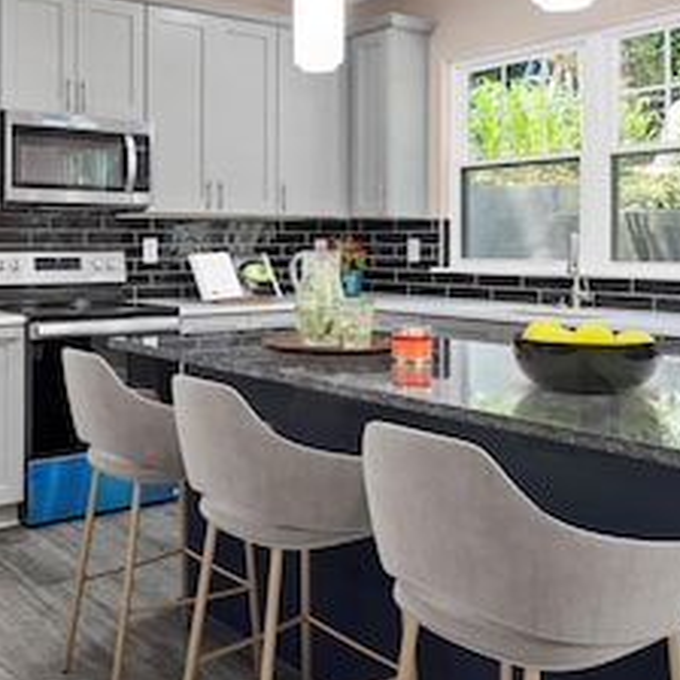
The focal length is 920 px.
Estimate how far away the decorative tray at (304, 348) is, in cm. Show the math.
Edges: (261, 343), (390, 343)
True size ≈ 34.8 cm
Apparent size = 390 − 261 = 129 px
Depth = focal length × true size / apparent size = 920 × 34.8 / 129 = 248.2 cm
